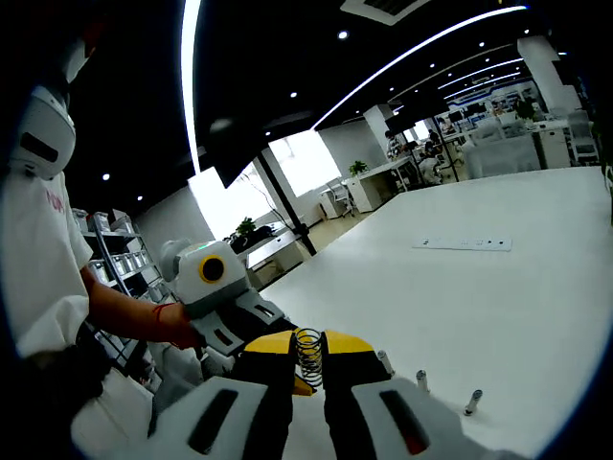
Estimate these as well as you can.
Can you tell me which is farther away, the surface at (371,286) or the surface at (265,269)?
The surface at (265,269) sits farther back.

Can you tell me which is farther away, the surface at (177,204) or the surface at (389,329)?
The surface at (177,204) sits farther back.

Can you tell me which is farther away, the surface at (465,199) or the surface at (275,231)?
The surface at (275,231) sits farther back.

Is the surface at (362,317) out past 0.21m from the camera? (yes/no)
Yes.

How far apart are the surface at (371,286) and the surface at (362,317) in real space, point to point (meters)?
They're about 0.111m apart.

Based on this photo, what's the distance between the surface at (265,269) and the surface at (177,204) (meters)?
About 2.582m, straight-line.

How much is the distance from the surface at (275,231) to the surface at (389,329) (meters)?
2.048m

